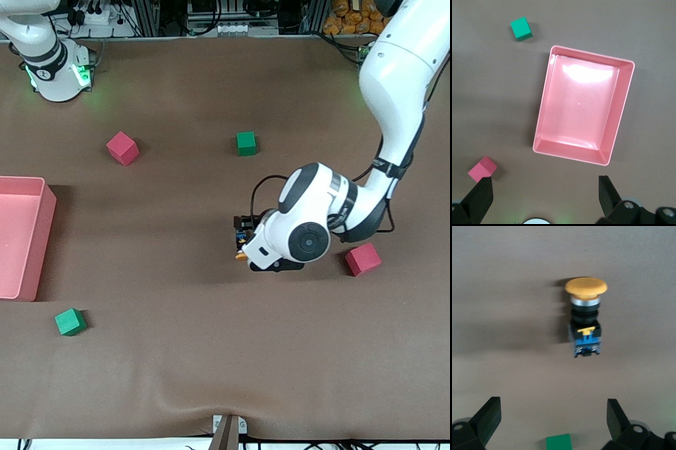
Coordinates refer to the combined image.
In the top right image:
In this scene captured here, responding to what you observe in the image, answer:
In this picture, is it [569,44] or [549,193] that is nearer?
[569,44]

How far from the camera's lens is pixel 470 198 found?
0.370ft

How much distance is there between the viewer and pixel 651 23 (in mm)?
585

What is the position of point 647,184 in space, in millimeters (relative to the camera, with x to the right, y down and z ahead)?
(314, 274, 687)

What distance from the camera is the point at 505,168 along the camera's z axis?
2.205ft

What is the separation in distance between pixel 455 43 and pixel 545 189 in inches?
24.21

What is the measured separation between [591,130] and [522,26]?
407 millimetres

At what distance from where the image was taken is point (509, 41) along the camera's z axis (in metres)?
0.59

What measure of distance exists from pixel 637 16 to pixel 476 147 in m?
0.71

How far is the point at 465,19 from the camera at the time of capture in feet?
1.89

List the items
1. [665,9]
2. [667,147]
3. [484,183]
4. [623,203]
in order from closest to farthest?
[623,203] → [484,183] → [665,9] → [667,147]

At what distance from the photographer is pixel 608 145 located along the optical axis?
1.896ft

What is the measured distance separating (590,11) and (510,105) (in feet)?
1.34

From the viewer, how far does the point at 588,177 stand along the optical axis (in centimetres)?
68.0

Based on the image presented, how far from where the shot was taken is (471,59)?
0.60 meters

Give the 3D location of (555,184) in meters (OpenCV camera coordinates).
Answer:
(-0.032, 0.275, 0.685)

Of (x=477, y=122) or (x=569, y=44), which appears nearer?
(x=569, y=44)

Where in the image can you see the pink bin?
(545,109)
